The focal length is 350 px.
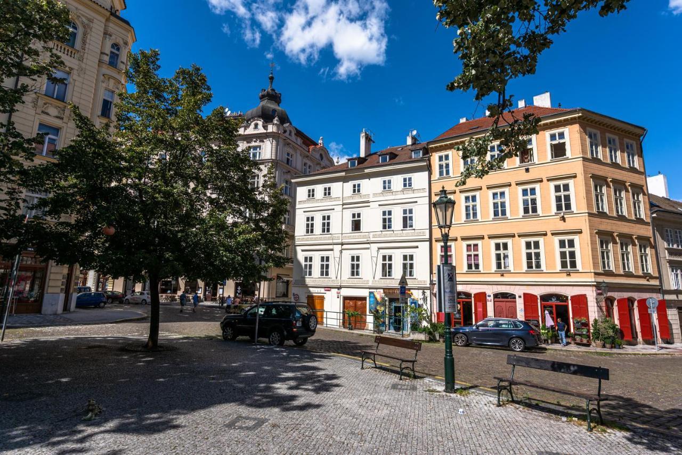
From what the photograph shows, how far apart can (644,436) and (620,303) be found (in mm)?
20793

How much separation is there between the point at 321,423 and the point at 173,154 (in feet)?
35.0

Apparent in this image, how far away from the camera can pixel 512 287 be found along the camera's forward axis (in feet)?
78.9

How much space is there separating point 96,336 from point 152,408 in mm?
11877

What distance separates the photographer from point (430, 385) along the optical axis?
30.3ft

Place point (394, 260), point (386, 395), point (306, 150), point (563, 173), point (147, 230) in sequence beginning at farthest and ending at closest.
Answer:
point (306, 150) > point (394, 260) > point (563, 173) > point (147, 230) > point (386, 395)

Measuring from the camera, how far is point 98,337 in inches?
616

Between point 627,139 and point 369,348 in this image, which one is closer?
point 369,348

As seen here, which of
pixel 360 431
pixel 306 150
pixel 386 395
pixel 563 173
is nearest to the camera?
pixel 360 431

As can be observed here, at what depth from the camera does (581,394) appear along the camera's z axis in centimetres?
660

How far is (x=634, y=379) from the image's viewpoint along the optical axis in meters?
11.9

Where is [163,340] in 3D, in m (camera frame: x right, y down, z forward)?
(-7.76, 4.95, 15.50)

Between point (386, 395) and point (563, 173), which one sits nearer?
point (386, 395)

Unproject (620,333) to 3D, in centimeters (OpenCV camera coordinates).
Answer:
(1707, 648, 2162)

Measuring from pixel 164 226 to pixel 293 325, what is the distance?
658 cm

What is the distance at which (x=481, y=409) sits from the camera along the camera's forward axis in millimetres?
7273

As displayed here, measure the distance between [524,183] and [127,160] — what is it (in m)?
23.9

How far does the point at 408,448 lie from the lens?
5.30 m

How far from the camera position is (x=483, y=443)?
557 centimetres

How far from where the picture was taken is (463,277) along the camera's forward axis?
25938 mm

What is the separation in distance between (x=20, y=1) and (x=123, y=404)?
9.87m

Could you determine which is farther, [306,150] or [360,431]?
[306,150]

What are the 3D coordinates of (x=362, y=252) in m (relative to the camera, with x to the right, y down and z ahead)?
(1.83, 2.08, 30.00)
